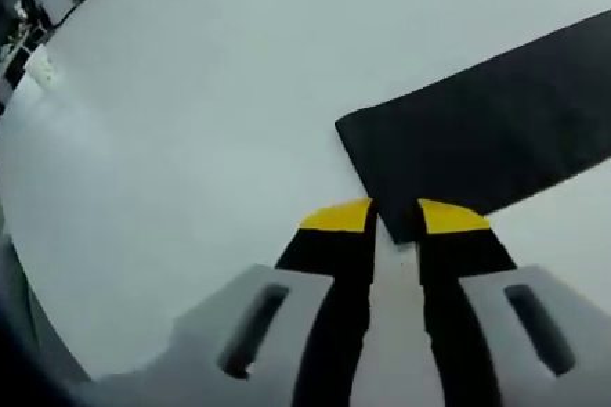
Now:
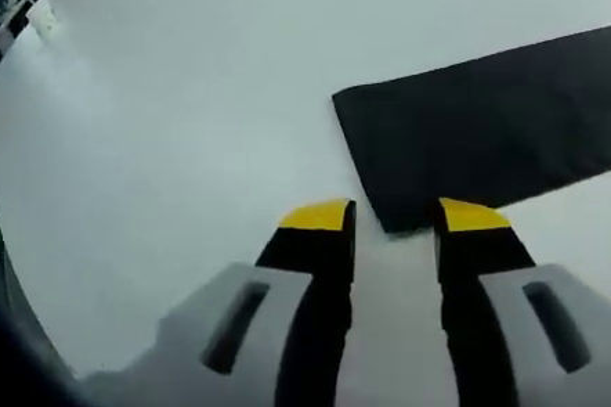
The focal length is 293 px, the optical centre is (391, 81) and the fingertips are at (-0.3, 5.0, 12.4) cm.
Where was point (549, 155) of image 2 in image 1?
[545, 151]
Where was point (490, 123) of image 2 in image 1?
[486, 129]
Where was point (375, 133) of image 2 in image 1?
[379, 153]
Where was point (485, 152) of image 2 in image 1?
[483, 158]
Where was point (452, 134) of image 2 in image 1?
[451, 145]
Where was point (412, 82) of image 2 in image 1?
[411, 99]
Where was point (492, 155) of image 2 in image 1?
[490, 160]
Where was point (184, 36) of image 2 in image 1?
[183, 75]
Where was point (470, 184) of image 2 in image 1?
[469, 188]
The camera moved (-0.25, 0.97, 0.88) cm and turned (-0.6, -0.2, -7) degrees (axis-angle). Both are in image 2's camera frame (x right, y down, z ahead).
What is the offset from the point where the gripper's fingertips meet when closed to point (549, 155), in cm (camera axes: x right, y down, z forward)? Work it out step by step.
Same point in image 1: (545, 151)
Lens distortion: too large to triangulate
Depth by eye ≈ 14.0 cm
Right of the camera ≈ 8.6 cm
Down from the camera ≈ 4.1 cm
Offset = (right, down, depth) - fingertips = (8.6, 4.1, 14.0) - (-0.3, 5.0, 12.4) = (8.9, -0.9, 1.6) cm
Between the fingers? no
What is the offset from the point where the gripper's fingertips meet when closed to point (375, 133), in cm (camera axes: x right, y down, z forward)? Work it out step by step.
Same point in image 1: (379, 153)
Lens distortion: small
With the camera's turn undone = (379, 153) rotated by (0.6, 0.2, 7) degrees = (372, 148)
Disparity in y = 148 - 133 = 15 px
Pixels from centre = 148 - 81 = 67 px
Depth = (focal length × move down - pixels from centre × move ahead) / disparity = (293 × 0.97 - 67 × 0.88) / 15 = (284.21 - 58.96) / 15 = 225.25 / 15 = 15.0 cm
Right of the camera = (x - centre x) × depth / focal length = (375 - 391) × 15.0 / 293 = -0.8 cm
Down from the camera = (y - centre y) × depth / focal length = (133 - 81) × 15.0 / 293 = 2.7 cm
Offset = (right, down, depth) - fingertips = (-0.8, 2.7, 15.0) - (-0.3, 5.0, 12.4) = (-0.5, -2.3, 2.6) cm
Between the fingers? no
